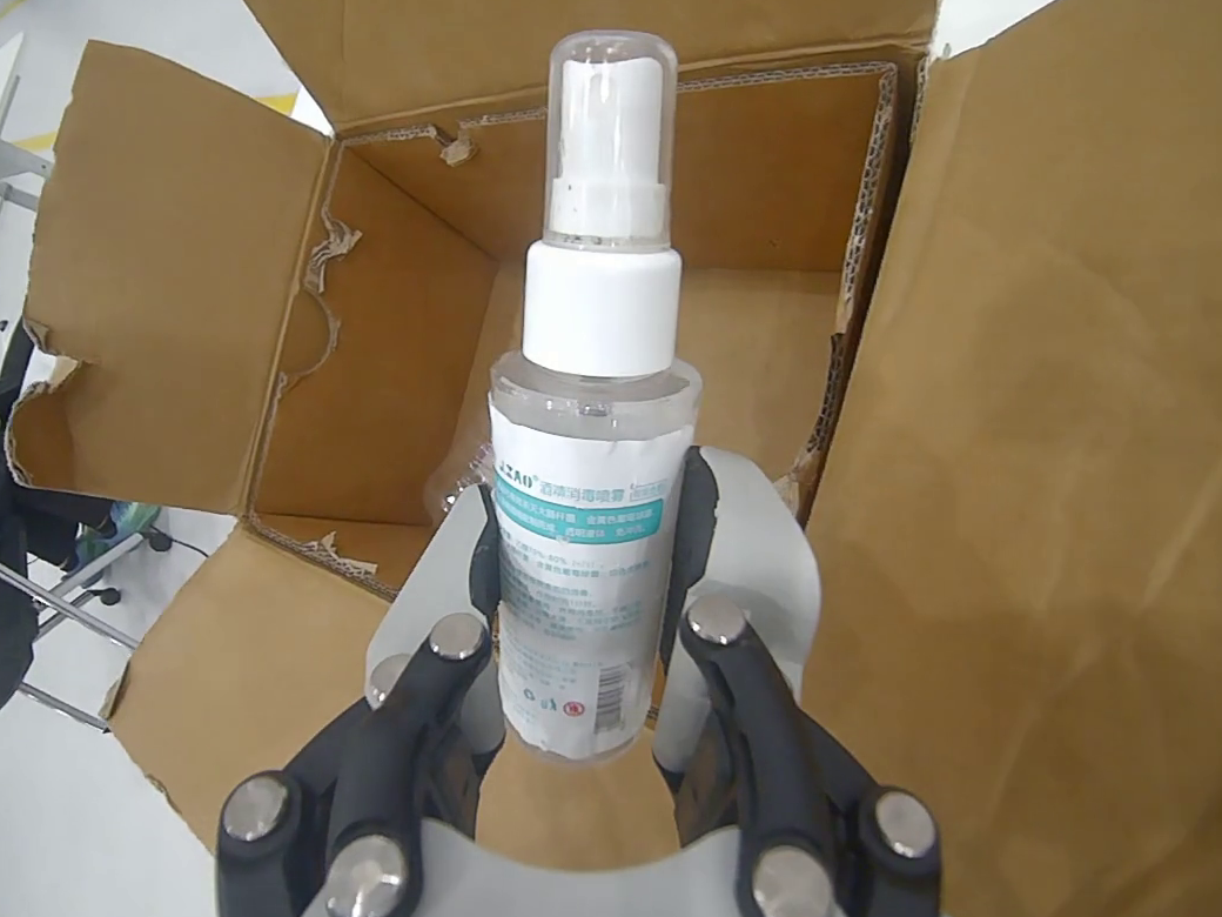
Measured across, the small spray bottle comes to 3.5 centimetres.
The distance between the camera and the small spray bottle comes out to 9.0 centimetres.
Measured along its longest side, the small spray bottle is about 13.4 centimetres.
